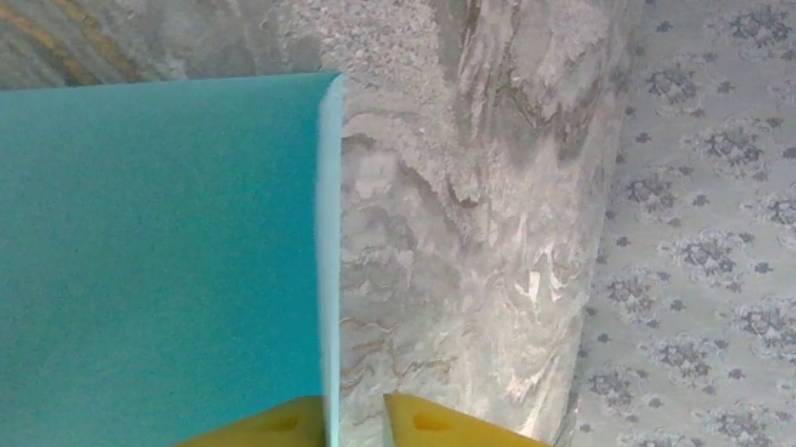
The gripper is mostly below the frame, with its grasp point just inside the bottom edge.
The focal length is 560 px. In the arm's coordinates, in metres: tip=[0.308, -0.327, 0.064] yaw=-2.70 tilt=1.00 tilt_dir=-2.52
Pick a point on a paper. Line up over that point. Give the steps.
Paper: at (143, 229)
Going straight down, the gripper lands at: (169, 347)
Error right in the image: about -0.004 m
Error up in the image: about 0.027 m
Image right, in the arm's axes = (cos(yaw), sin(yaw)) = (cos(-2.70), sin(-2.70)) = (-0.904, -0.427)
Image up, in the arm's axes = (-sin(yaw), cos(yaw)) = (0.427, -0.904)
Move = error right * image right + error up * image up = -0.004 * (-0.904, -0.427) + 0.027 * (0.427, -0.904) = (0.015, -0.023) m
Target = tip + move = (0.308, -0.327) + (0.015, -0.023) = (0.323, -0.350) m
Length of the move = sqrt(0.015^2 + (-0.023)^2) = 0.027 m
Lined up to begin with (within 0.02 m)? 0.027 >= 0.02, so no
